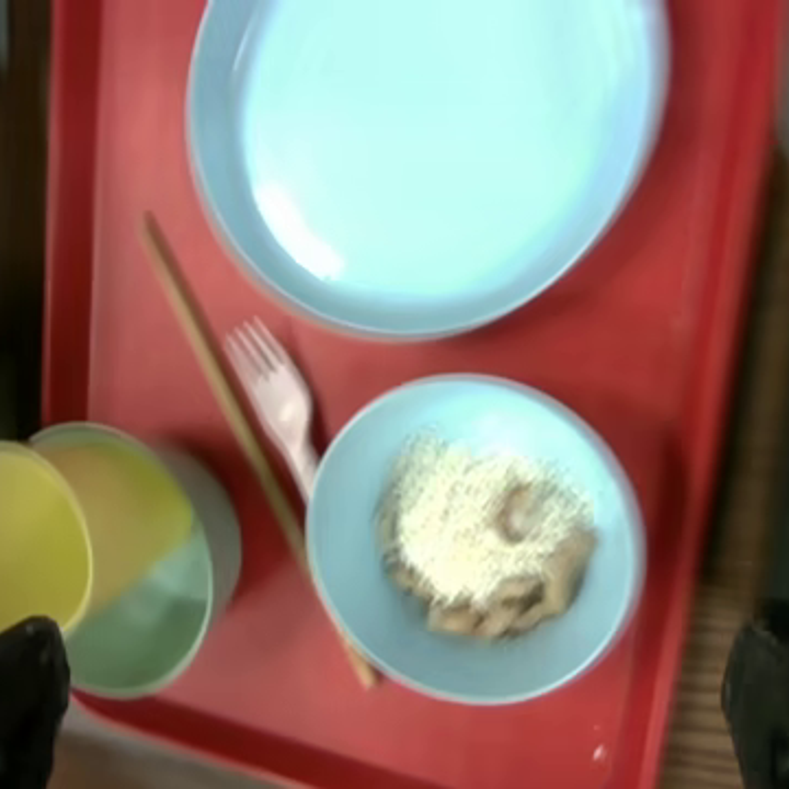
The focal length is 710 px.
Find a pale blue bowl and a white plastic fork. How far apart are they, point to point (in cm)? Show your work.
Pale blue bowl: pixel (485, 413), depth ≈ 26.7 cm
White plastic fork: pixel (261, 362), depth ≈ 31.4 cm
Difference across the image ≈ 9.5 cm
Depth difference = 31.4 - 26.7 = 4.7 cm
Distance = √(difference across the image² + depth difference²) = √(9.5² + 4.7²) = 10.6 cm
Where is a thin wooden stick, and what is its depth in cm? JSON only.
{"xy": [169, 272], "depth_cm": 32.9}
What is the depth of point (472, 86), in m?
0.27
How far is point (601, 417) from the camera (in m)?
0.28
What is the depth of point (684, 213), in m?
0.26
